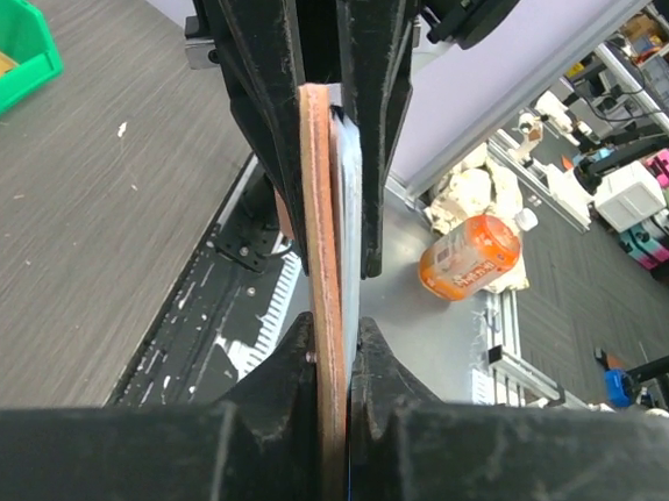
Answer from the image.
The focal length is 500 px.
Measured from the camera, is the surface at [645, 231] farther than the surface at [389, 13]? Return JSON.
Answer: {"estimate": true}
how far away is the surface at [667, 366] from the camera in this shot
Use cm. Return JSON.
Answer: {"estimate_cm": 288.6}
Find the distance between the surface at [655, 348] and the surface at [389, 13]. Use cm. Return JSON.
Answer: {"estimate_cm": 418.5}
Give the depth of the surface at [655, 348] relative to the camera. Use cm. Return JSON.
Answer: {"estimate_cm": 354.1}
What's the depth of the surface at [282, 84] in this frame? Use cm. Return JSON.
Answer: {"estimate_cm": 12.4}
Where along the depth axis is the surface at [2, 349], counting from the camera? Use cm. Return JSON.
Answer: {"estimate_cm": 42.7}
